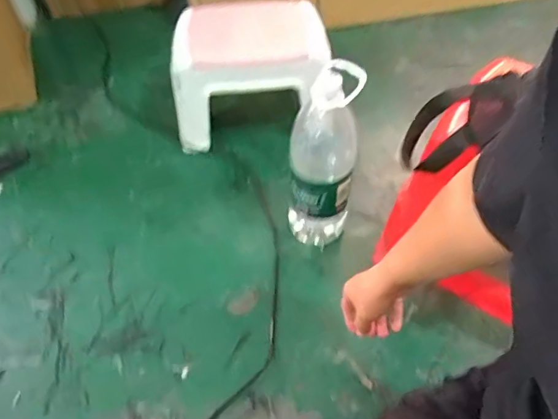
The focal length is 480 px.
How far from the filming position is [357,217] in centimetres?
86.4

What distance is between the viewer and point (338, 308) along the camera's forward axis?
2.480 ft

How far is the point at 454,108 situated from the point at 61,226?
689 mm

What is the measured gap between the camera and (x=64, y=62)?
1.482 meters

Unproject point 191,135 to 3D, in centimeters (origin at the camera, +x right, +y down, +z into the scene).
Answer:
(-17.5, -14.9, 96.2)

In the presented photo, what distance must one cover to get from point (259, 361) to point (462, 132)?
17.64 inches

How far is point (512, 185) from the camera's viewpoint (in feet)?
0.855

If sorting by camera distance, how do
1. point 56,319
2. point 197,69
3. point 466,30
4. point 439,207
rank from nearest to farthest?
point 439,207, point 56,319, point 197,69, point 466,30

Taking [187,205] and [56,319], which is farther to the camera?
[187,205]

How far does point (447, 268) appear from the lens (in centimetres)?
48.2

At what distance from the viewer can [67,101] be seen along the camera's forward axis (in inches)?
41.71

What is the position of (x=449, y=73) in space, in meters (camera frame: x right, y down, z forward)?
(0.434, -0.344, 1.183)

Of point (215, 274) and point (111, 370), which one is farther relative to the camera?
point (215, 274)

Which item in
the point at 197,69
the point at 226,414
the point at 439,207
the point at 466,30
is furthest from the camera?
the point at 466,30

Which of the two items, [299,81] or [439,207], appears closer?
[439,207]

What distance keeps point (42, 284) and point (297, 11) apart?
69.0 centimetres

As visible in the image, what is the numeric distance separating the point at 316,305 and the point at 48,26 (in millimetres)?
1086

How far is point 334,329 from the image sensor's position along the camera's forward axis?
743 millimetres

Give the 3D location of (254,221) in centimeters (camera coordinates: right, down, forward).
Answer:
(-4.6, 2.3, 93.2)

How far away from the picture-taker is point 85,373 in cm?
72.6

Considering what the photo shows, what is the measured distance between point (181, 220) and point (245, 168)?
160 millimetres

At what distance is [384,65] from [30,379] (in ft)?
3.149

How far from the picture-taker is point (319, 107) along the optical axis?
650mm
